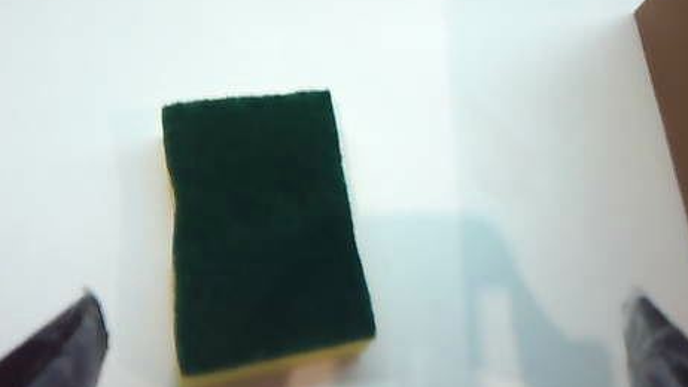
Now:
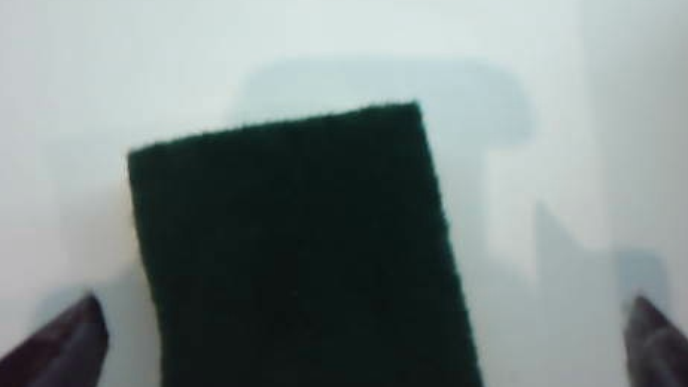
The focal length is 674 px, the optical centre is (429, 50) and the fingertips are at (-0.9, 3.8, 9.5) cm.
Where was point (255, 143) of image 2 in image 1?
[233, 107]
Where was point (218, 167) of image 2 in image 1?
[211, 117]
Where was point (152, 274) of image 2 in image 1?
[172, 172]
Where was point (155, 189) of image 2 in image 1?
[176, 127]
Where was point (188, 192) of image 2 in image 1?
[194, 129]
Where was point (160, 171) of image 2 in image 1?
[179, 118]
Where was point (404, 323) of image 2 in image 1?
[312, 208]
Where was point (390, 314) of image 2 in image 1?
[305, 202]
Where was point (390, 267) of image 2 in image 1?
[306, 177]
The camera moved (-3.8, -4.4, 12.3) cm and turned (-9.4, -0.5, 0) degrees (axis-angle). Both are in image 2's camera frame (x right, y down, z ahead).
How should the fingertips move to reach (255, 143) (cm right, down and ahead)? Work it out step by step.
Same point in image 1: (233, 107)
Lens distortion: small
With the camera's turn undone = (233, 107) rotated by (9.4, 0.5, 0) degrees = (239, -4)
Shift in y = -4 - 143 = -147 px
Pixels from centre = -4 - 50 = -54 px
Depth = (focal length * move down - pixels from centre * move ahead) / shift = (674 * (-4.4) - (-54) * 12.3) / (-147) = (-2965.6 - (-664.2)) / (-147) = -2301.4 / (-147) = 15.7 cm
Right of the camera = (x - centre x) * depth / focal length = (255 - 429) * 15.7 / 674 = -4.1 cm
Down from the camera = (y - centre y) * depth / focal length = (143 - 50) * 15.7 / 674 = 2.2 cm
From the fingertips = (right, down, depth) - fingertips = (-4.1, 2.2, 15.7) - (-0.9, 3.8, 9.5) = (-3.2, -1.6, 6.2) cm
Between the fingers? no
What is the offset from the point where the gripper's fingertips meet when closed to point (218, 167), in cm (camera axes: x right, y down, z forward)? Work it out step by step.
Same point in image 1: (211, 117)
Lens distortion: small
With the camera's turn undone = (211, 117) rotated by (9.4, 0.5, 0) degrees = (218, 6)
Shift in y = 6 - 167 = -161 px
Pixels from centre = 6 - 50 = -44 px
Depth = (focal length * move down - pixels from centre * move ahead) / shift = (674 * (-4.4) - (-44) * 12.3) / (-161) = (-2965.6 - (-541.2)) / (-161) = -2424.4 / (-161) = 15.1 cm
Right of the camera = (x - centre x) * depth / focal length = (218 - 429) * 15.1 / 674 = -4.7 cm
Down from the camera = (y - centre y) * depth / focal length = (167 - 50) * 15.1 / 674 = 2.6 cm
From the fingertips = (right, down, depth) - fingertips = (-4.7, 2.6, 15.1) - (-0.9, 3.8, 9.5) = (-3.8, -1.2, 5.6) cm
Between the fingers? no
